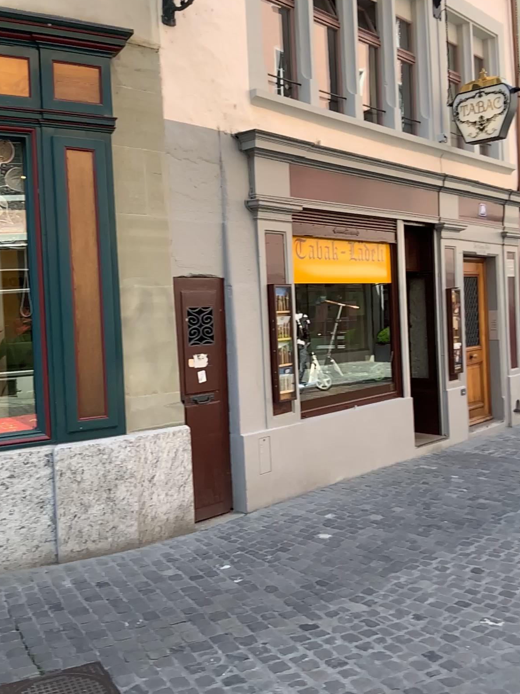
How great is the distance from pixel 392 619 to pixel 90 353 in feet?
8.38

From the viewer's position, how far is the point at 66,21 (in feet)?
15.4

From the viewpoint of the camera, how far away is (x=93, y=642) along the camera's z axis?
3.54 m

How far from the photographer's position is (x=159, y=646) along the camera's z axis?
3503 millimetres

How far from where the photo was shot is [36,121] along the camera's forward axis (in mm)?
4600

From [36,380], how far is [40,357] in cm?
16

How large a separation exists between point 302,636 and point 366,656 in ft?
1.14

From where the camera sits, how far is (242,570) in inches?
175

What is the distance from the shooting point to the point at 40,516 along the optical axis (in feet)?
15.3

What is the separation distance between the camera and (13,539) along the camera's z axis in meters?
4.58

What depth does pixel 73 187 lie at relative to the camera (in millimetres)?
4777

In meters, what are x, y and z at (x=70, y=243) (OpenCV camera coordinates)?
(-1.28, -0.69, 4.75)

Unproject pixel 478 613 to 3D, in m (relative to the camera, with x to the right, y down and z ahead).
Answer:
(1.15, 1.40, 3.80)

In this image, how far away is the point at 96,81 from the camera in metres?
4.89

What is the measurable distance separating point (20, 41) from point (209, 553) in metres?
3.56

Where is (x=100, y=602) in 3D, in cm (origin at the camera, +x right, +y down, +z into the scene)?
(-90, 143, 401)
